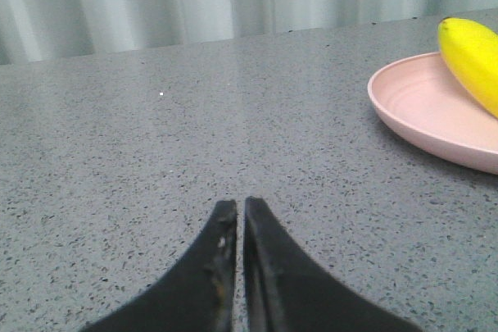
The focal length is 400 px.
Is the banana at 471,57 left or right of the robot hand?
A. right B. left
A
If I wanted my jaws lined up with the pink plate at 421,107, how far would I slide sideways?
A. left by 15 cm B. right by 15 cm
B
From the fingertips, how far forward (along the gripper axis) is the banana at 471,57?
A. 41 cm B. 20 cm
B
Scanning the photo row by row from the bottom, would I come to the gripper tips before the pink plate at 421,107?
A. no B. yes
B
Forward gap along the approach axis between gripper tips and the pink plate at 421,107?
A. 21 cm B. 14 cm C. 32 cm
A
